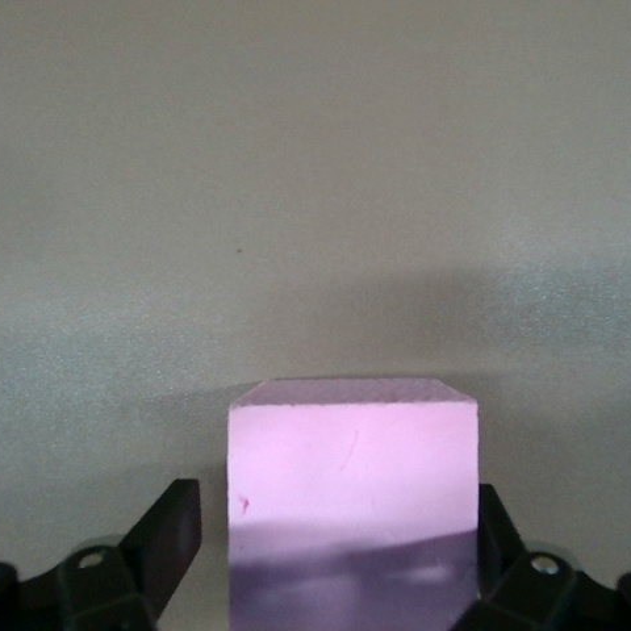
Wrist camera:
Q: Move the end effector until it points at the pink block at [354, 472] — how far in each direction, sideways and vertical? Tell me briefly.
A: Jog 0.3in right and 1.2in up.
